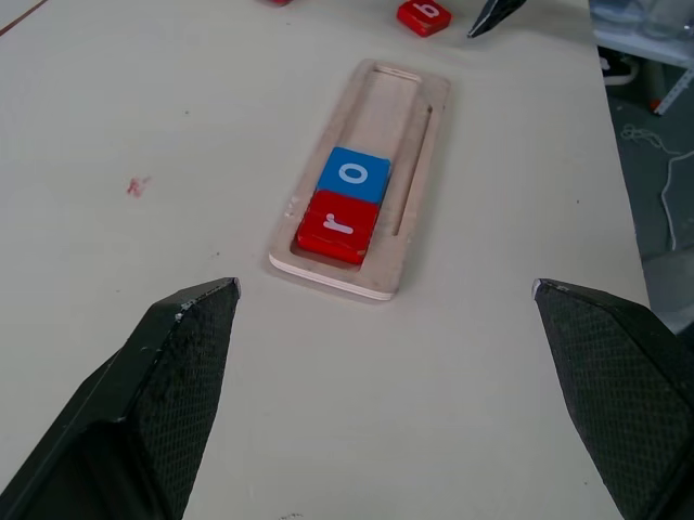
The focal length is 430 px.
Determine whether the spot at pixel x=94, y=378 is located at a distance greater than 10 centimetres from the camera. Write 1 for yes and 0 for no.
Answer: 0
What distance is the tray at x=418, y=120 from the camera at?
Answer: 24.4 centimetres.
Give the 3D distance separating the spot at pixel x=490, y=116 and the tray at x=418, y=120.
Answer: 5.2 centimetres.
